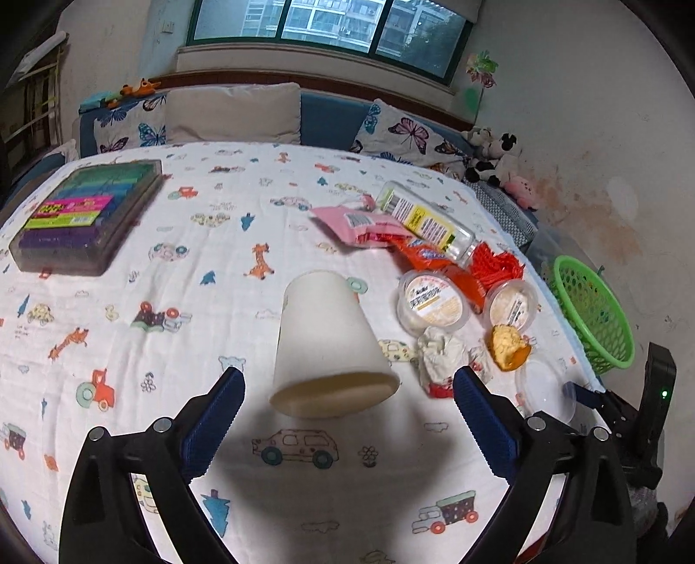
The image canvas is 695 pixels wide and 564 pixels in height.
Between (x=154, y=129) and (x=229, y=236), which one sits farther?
(x=154, y=129)

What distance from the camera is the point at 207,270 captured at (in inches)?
8.91

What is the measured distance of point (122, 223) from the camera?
0.22 meters

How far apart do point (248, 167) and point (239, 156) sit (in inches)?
2.31

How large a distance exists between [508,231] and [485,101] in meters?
1.02

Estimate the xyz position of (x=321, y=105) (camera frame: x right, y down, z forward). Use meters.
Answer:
(-0.112, -0.855, 0.981)

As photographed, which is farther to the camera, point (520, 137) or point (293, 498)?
point (520, 137)

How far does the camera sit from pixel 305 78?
3.489ft

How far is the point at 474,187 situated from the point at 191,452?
1.49m

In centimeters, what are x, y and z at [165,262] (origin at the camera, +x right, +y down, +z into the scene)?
(-17.8, -3.2, 21.9)

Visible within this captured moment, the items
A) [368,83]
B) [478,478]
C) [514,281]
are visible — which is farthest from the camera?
[368,83]

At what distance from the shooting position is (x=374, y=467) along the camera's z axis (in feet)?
0.49

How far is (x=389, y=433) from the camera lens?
16.9cm

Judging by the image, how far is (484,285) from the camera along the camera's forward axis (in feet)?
0.84

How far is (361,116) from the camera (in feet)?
3.40

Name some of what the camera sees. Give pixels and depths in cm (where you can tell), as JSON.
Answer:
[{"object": "cartoon-print tablecloth", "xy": [130, 304], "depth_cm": 17.8}, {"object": "clear bottle", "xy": [426, 221]}, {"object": "white paper cup", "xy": [330, 343], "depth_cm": 13.6}, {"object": "pink packet", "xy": [354, 224], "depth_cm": 27.5}]

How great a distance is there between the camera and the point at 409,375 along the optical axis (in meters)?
0.20

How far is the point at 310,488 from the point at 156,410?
0.11 m
